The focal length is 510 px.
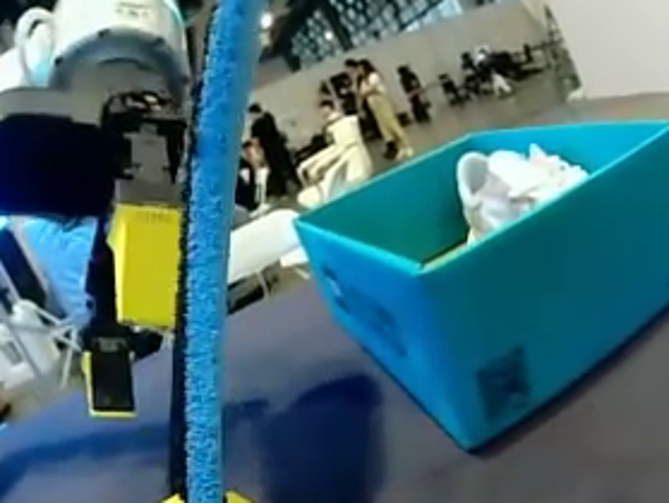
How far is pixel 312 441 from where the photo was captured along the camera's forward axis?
1.376 ft

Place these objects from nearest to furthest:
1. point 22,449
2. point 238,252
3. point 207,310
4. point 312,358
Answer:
point 207,310, point 312,358, point 22,449, point 238,252

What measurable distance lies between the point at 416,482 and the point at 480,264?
0.508ft

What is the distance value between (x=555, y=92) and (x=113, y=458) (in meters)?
6.603

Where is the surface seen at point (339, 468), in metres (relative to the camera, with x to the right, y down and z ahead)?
(0.009, 0.168, 0.372)

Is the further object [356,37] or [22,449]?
[356,37]

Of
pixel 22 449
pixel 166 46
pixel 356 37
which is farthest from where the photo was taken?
pixel 356 37

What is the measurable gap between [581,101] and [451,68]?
2157 mm

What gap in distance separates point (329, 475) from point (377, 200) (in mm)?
391

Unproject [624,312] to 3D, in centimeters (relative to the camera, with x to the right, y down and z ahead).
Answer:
(23.7, 4.0, 35.6)

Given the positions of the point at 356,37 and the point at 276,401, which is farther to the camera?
the point at 356,37

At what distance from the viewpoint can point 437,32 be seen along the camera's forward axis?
6.851 metres

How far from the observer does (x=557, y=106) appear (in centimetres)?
554.6

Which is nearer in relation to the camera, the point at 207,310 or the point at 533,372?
the point at 207,310

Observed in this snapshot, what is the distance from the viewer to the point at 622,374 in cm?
33.3

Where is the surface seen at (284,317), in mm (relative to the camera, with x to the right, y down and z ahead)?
(-74, 98, 745)

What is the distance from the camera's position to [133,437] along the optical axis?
1.817 ft

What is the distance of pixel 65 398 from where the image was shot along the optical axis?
80.6 centimetres

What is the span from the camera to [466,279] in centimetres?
30.5

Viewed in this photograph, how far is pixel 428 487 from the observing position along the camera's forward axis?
31.6 cm

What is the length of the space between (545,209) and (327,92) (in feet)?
22.737

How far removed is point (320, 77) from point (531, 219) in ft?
23.184

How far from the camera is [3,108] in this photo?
19.7 centimetres
